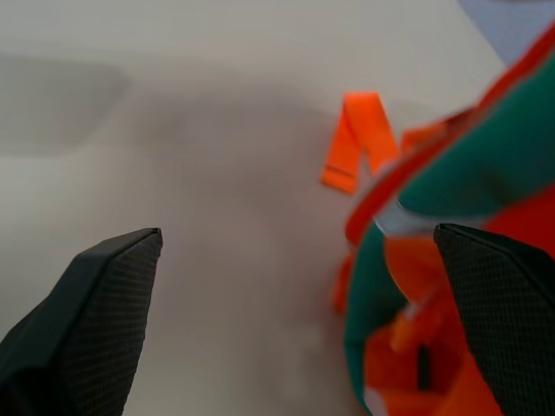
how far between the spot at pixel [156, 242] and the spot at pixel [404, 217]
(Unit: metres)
0.075m
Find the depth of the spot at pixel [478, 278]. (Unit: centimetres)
8.4cm
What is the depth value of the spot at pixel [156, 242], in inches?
3.9in
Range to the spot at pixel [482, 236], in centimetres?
8.6cm
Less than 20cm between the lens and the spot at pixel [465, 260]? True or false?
true
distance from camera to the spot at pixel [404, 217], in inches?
5.0in
